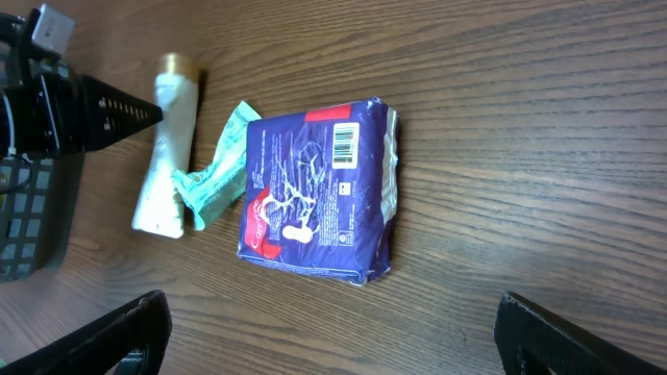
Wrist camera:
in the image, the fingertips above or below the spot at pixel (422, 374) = above
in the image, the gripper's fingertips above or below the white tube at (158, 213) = below
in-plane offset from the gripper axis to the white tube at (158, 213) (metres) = left 0.191, then down 0.110
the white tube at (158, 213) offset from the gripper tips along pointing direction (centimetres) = 25.3
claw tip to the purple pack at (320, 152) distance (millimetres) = 165
